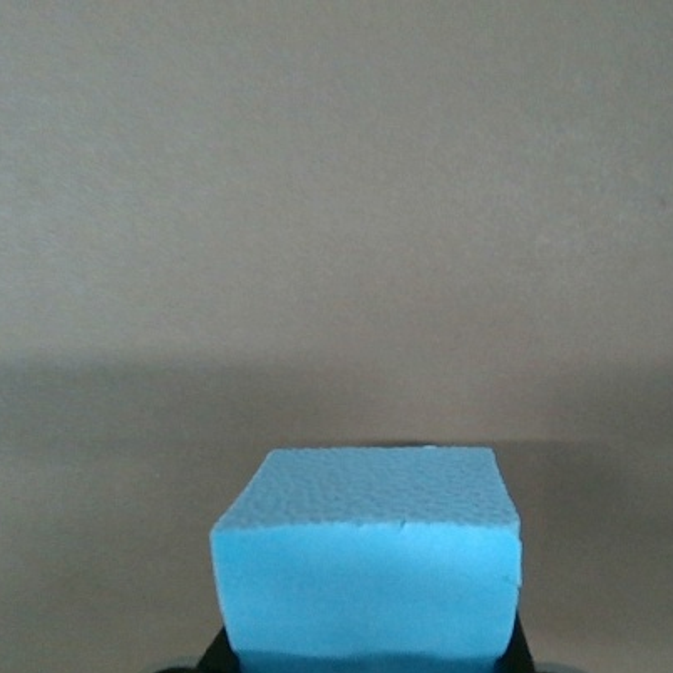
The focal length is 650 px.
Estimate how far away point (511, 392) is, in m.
0.21
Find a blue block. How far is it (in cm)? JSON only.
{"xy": [367, 565], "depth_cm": 11.8}
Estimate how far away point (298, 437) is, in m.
0.22
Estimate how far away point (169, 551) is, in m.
0.22
